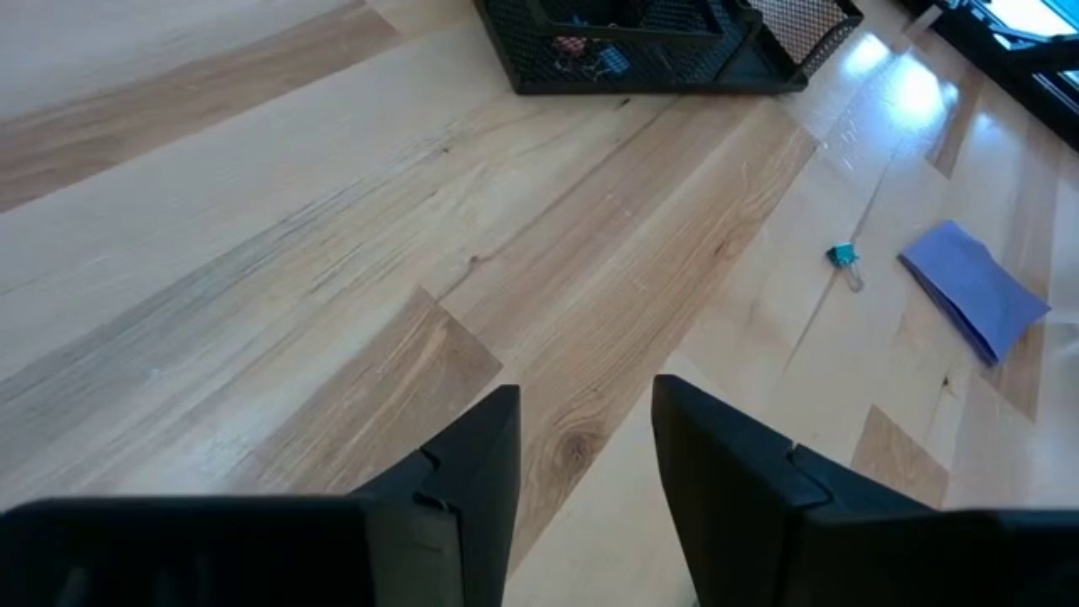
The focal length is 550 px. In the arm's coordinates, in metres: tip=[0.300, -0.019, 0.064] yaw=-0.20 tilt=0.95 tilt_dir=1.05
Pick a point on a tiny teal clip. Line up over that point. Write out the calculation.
Tiny teal clip: pixel (840, 253)
Spot straight below the gripper: (479, 481)
Gap right in the image ≈ 0.181 m
Gap up in the image ≈ 0.129 m
Image right, in the arm's axes = (cos(yaw), sin(yaw)) = (cos(-0.20), sin(-0.20)) = (0.980, -0.199)
Image up, in the arm's axes = (-sin(yaw), cos(yaw)) = (0.199, 0.980)
Move = gap right * image right + gap up * image up = 0.181 * (0.980, -0.199) + 0.129 * (0.199, 0.980) = (0.203, 0.090) m
Goal = tip + move = (0.300, -0.019) + (0.203, 0.090) = (0.503, 0.071) m
Distance to move = sqrt(0.203^2 + 0.090^2) = 0.222 m
Lined up before moving (within 0.02 m)? 0.222 >= 0.02, so no
